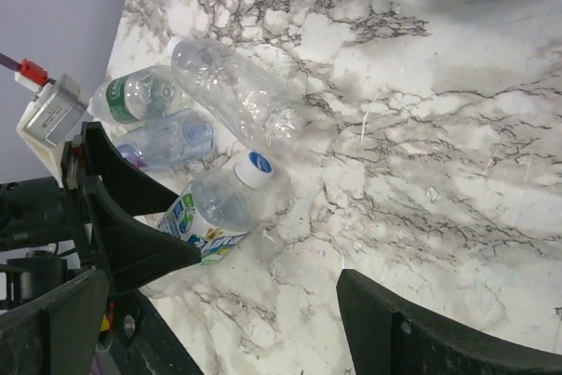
Compared with the white cap at (253, 171), the labelled bottle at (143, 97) sits to the left in the photo.
the on-screen vertical direction for getting the labelled bottle to the white cap at (253, 171) is down
